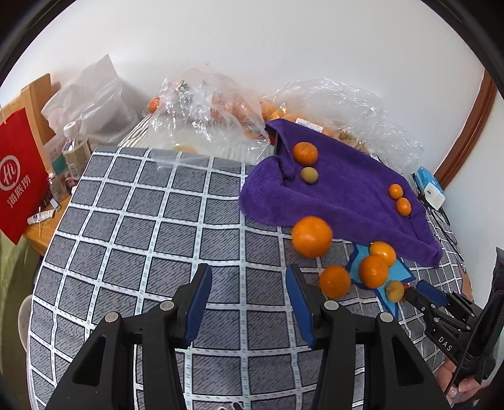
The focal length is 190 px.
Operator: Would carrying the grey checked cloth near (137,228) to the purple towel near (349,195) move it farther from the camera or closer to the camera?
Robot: farther
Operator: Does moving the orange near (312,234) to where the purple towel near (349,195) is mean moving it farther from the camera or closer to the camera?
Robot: farther
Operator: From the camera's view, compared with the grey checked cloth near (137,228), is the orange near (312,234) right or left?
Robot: right
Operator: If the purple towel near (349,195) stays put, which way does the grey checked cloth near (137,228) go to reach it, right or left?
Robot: right
